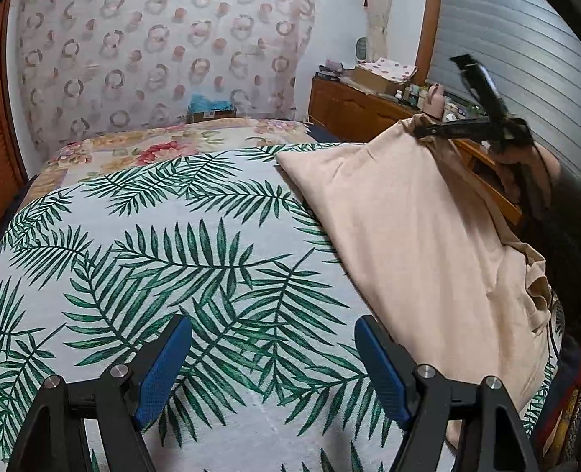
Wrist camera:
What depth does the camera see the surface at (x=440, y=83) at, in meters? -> About 1.382 meters
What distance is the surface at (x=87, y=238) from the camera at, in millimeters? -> About 186 millimeters
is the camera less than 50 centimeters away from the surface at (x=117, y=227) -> Yes
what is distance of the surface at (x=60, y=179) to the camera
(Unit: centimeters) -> About 63.9 centimeters
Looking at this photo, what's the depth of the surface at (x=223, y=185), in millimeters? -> About 276 millimeters
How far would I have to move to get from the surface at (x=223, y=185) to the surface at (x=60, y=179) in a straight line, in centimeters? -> About 84.7 centimeters
